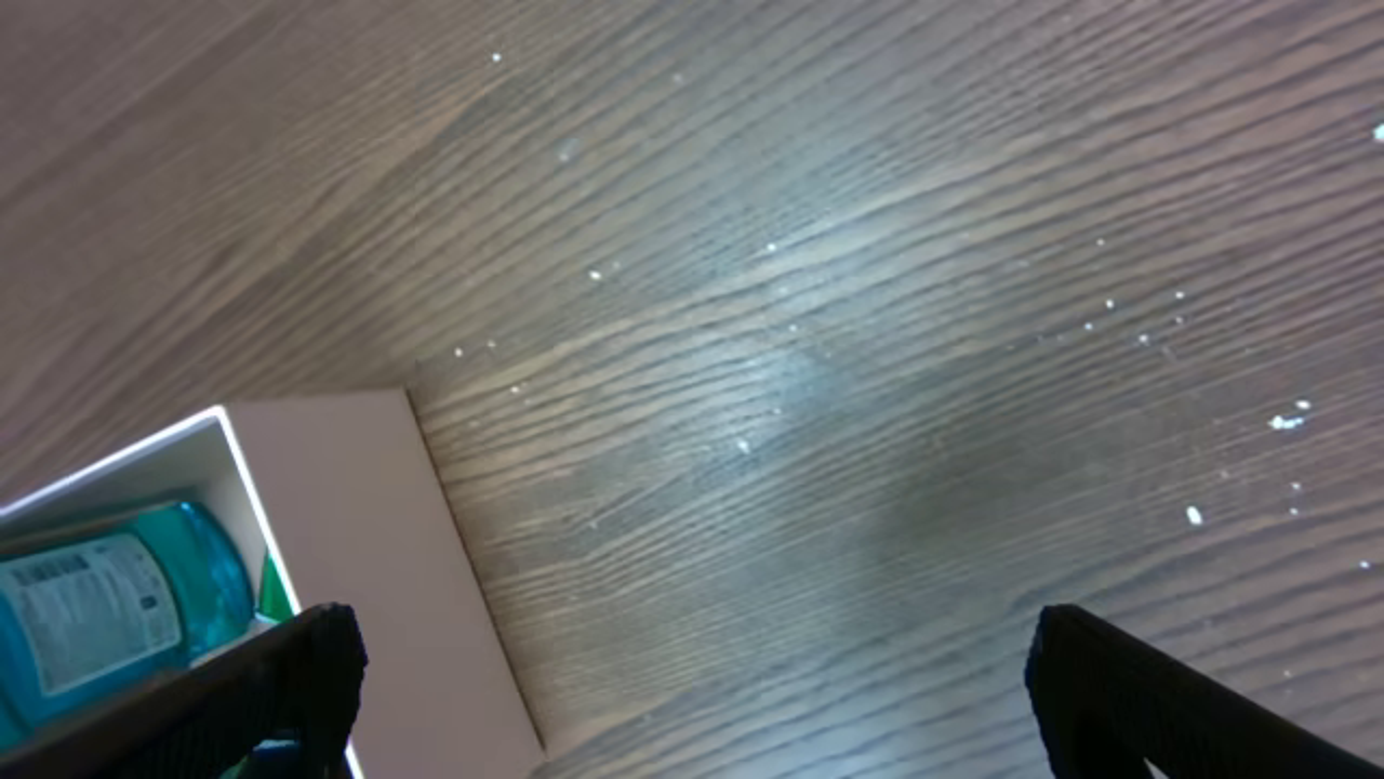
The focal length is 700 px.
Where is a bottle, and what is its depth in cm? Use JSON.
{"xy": [122, 602], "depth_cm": 30.4}
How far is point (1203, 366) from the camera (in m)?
0.256
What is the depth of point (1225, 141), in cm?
25.1
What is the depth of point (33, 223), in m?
0.390
